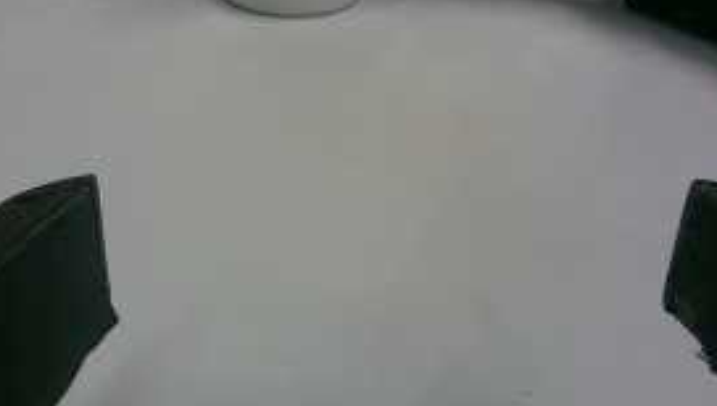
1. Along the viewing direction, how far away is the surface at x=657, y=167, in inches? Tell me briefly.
Measured from the camera, the surface at x=657, y=167 is 11.5 inches away.
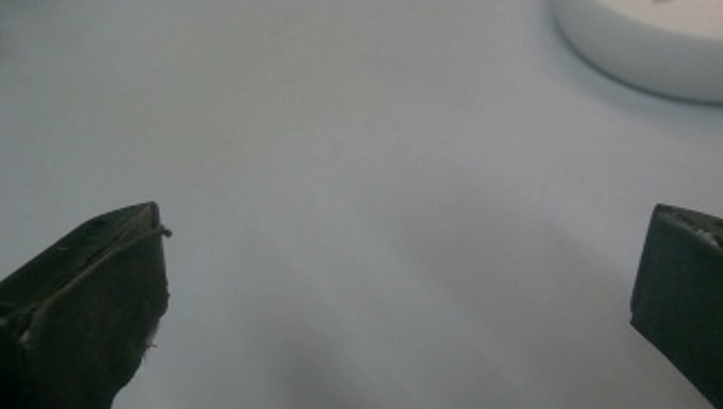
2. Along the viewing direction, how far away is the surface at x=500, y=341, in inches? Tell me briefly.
Measured from the camera, the surface at x=500, y=341 is 5.4 inches away.
